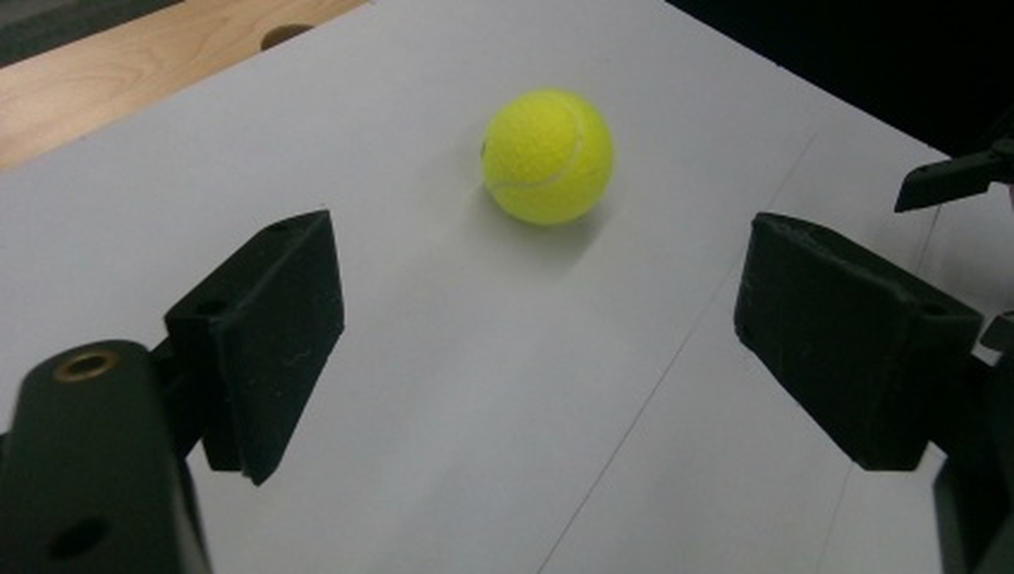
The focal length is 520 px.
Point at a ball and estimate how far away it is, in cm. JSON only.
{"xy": [548, 159], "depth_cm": 23.4}
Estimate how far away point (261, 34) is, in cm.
36.1
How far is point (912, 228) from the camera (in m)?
0.34
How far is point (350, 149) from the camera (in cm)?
28.8
